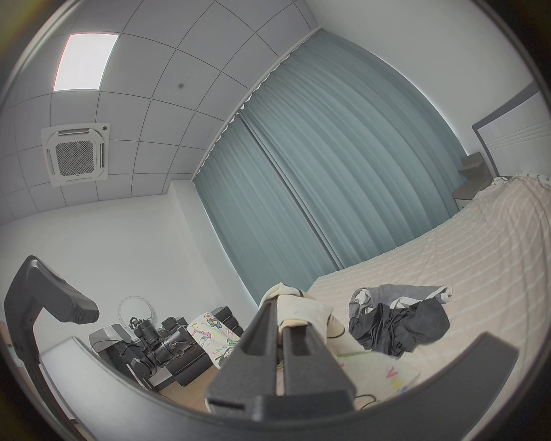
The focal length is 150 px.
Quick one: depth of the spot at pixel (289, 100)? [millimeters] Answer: 1456 mm
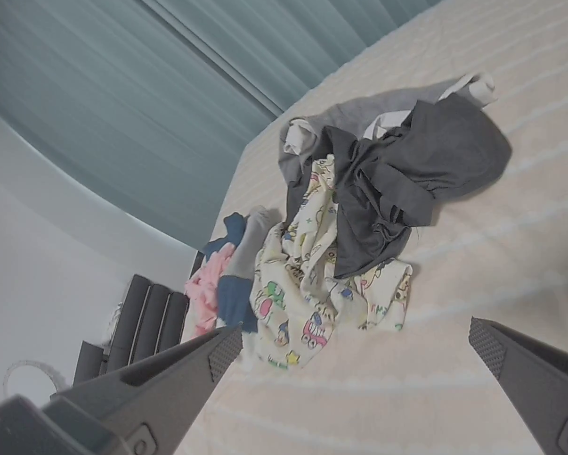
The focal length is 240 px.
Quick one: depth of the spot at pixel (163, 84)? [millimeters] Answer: 1243 mm
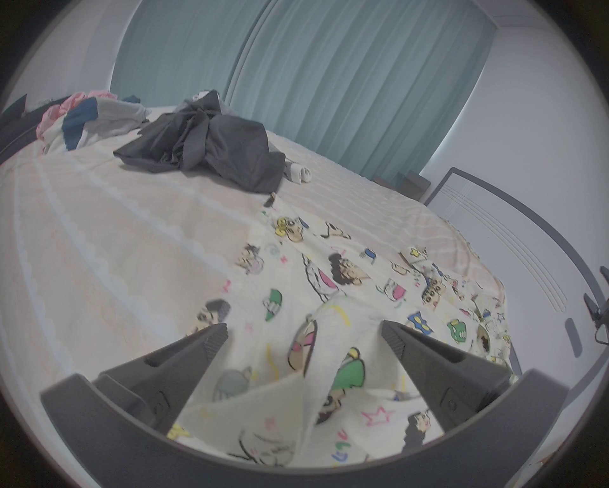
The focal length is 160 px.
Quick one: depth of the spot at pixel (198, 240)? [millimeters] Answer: 154 mm
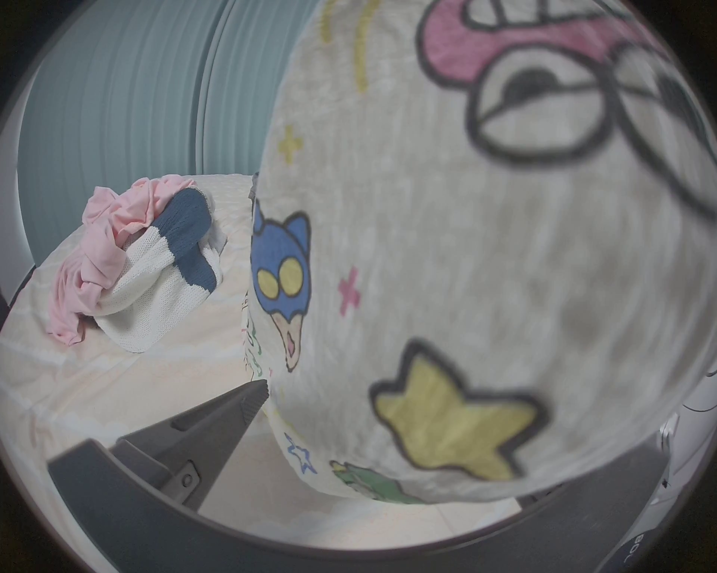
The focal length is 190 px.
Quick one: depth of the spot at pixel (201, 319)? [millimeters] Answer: 164 mm
